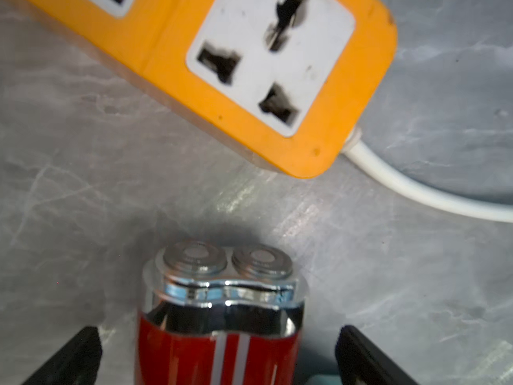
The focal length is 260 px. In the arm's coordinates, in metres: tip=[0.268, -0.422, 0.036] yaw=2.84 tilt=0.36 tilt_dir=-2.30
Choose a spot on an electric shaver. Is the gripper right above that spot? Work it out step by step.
Electric shaver: pixel (219, 347)
Spot straight below the gripper: (221, 340)
Error right in the image ≈ -0.003 m
Error up in the image ≈ 0.010 m (measured parallel to the ground, though from here the point appears below the landing spot)
Image right, in the arm's axes = (cos(yaw), sin(yaw)) = (cos(2.84), sin(2.84)) = (-0.955, 0.297)
Image up, in the arm's axes = (-sin(yaw), cos(yaw)) = (-0.297, -0.955)
Move = error right · image right + error up · image up = -0.003 · (-0.955, 0.297) + 0.010 · (-0.297, -0.955) = (0.000, -0.010) m
Target = tip + move = (0.268, -0.422) + (0.000, -0.010) = (0.268, -0.432) m
Distance to move = √(0.000² + (-0.010)²) = 0.010 m
Lined up (within 0.02 m)? 0.010 < 0.02, so yes
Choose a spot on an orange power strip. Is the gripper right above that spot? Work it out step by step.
Orange power strip: pixel (170, 41)
Spot straight below the gripper: (221, 340)
Error right in the image ≈ -0.015 m
Error up in the image ≈ 0.088 m
Image right, in the arm's axes = (cos(yaw), sin(yaw)) = (cos(2.84), sin(2.84)) = (-0.955, 0.297)
Image up, in the arm's axes = (-sin(yaw), cos(yaw)) = (-0.297, -0.955)
Move = error right · image right + error up · image up = -0.015 · (-0.955, 0.297) + 0.088 · (-0.297, -0.955) = (-0.012, -0.088) m
Target = tip + move = (0.268, -0.422) + (-0.012, -0.088) = (0.256, -0.510) m
Distance to move = √((-0.012)² + (-0.088)²) = 0.089 m
Lined up (within 0.02 m)? 0.089 ≥ 0.02, so no
